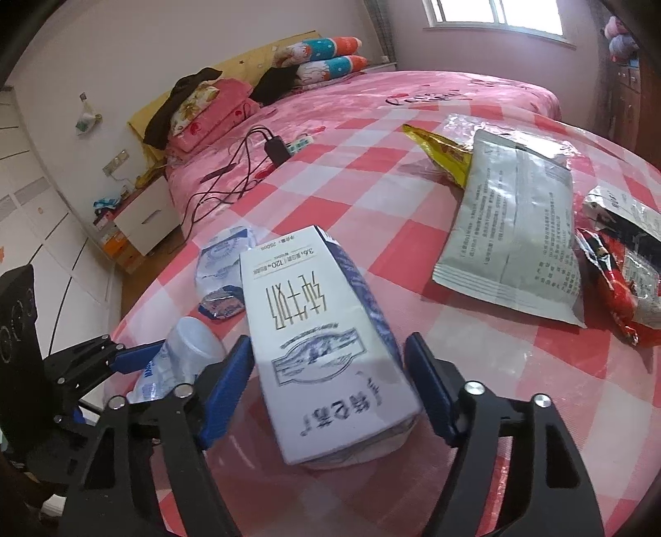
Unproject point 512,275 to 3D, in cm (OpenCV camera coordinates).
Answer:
(9.0, 0.1, 10.5)

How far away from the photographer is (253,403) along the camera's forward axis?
12.5cm

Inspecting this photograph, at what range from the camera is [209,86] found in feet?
3.763

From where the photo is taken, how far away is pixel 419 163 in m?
0.232

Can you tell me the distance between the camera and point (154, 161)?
1.477 metres

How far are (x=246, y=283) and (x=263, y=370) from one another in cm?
5.5

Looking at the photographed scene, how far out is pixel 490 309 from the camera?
4.69 inches

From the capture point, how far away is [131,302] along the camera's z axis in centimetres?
132.4

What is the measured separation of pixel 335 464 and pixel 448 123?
0.390 m

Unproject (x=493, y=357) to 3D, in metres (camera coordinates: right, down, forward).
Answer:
(0.079, 0.042, 0.102)

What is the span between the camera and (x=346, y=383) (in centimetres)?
8.9

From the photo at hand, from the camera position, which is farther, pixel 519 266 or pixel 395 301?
pixel 395 301

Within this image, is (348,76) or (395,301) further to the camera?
(348,76)

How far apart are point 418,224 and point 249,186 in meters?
0.517

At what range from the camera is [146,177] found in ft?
4.442

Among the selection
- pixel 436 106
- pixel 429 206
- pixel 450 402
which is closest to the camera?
pixel 450 402

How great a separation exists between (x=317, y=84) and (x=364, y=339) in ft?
6.779
